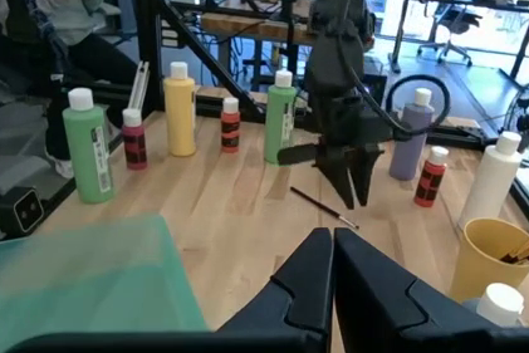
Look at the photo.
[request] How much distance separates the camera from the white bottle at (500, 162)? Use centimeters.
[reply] The depth is 56 cm.
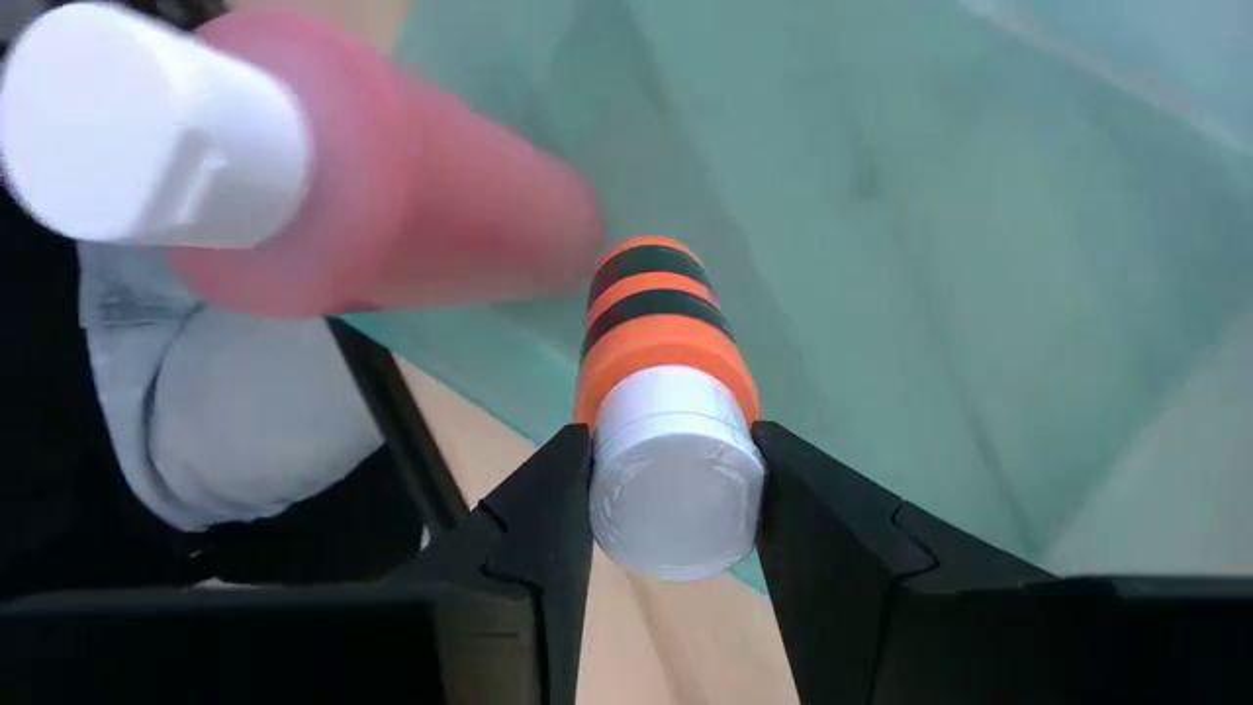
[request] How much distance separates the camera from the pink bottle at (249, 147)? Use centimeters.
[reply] The depth is 8 cm.
